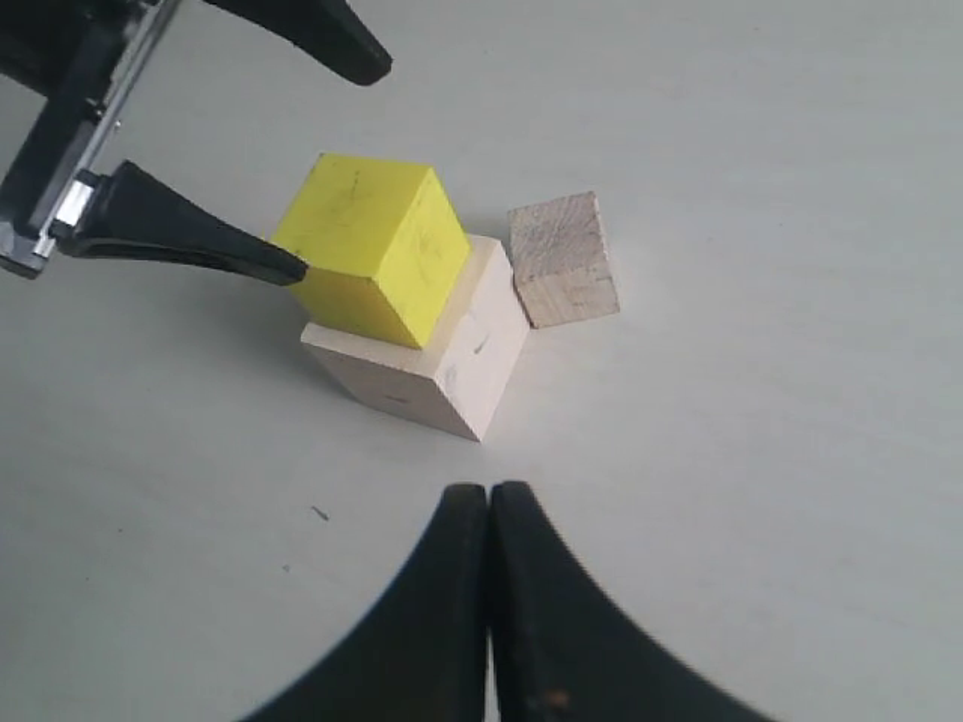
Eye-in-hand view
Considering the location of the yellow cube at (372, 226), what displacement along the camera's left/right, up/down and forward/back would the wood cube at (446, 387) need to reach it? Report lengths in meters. left: 0.029, up: 0.071, back: 0.038
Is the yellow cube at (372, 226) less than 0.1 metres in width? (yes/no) yes
